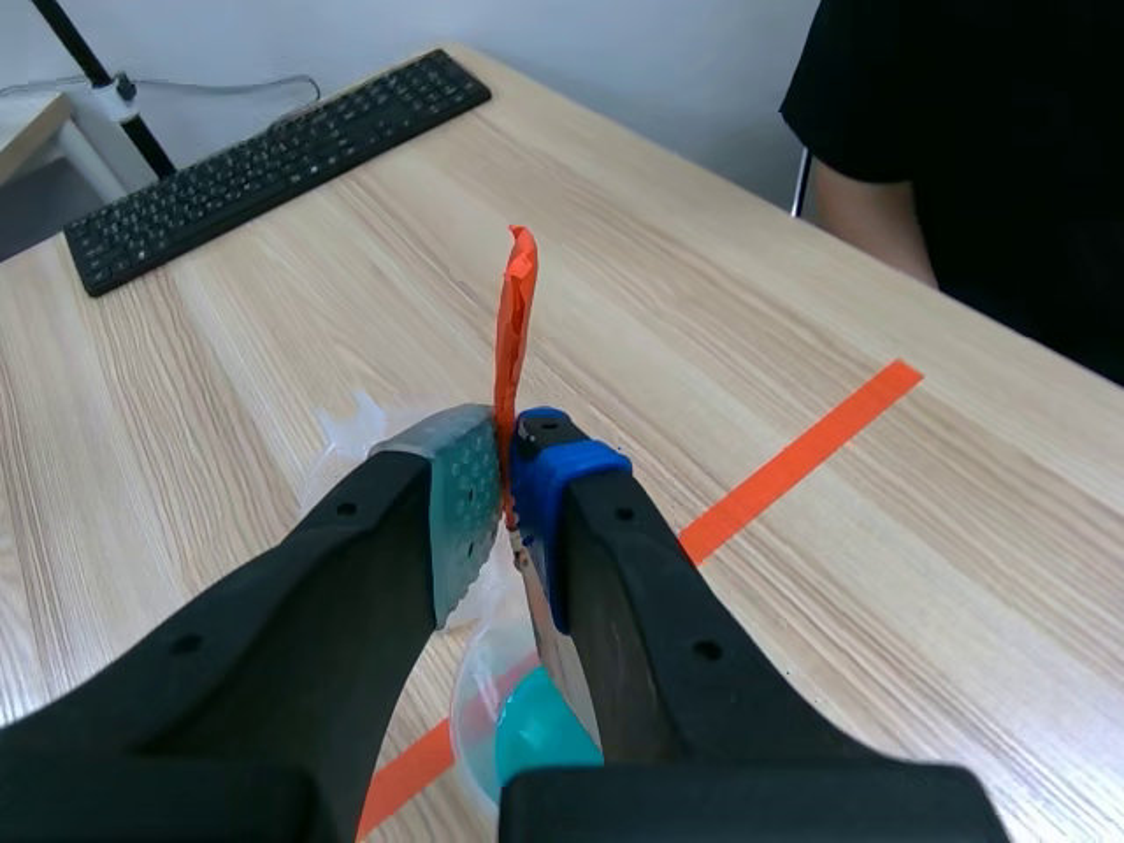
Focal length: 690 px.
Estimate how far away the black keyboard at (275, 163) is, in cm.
66.3
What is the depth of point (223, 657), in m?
0.06
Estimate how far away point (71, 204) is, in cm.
98.1
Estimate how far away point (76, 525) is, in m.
0.45
